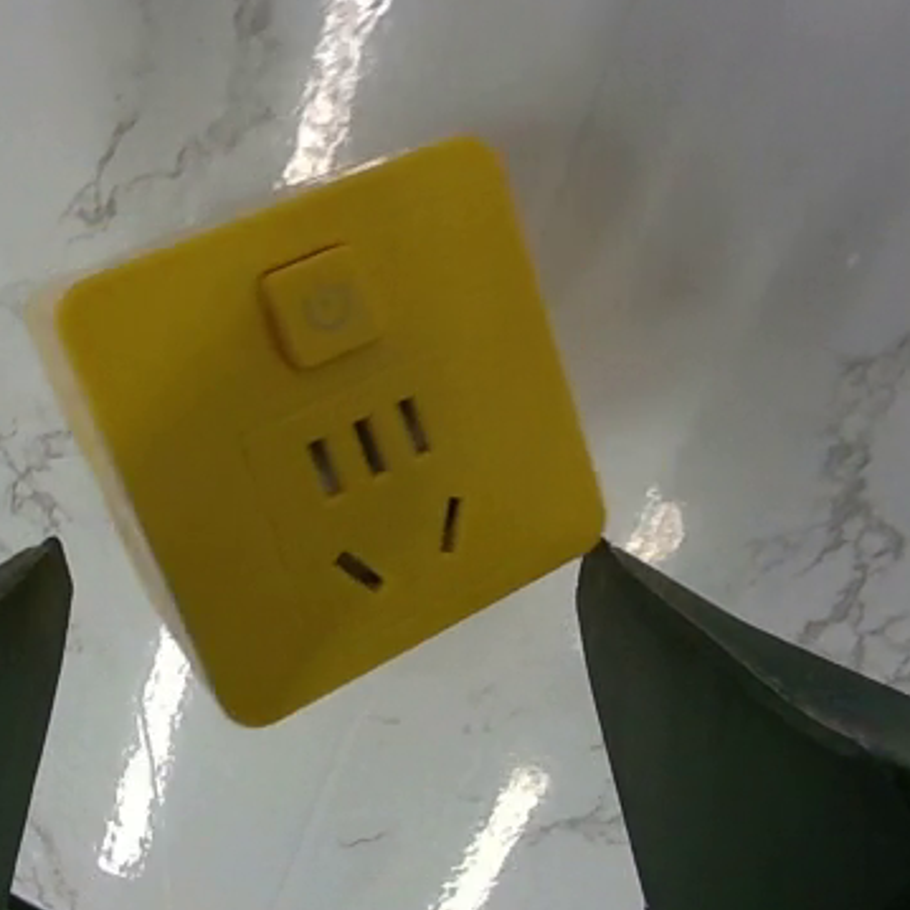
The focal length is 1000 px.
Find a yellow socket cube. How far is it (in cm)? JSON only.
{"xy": [363, 508], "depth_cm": 12.3}
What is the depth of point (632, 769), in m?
0.123
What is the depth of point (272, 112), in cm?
17.6
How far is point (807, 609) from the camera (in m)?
0.179
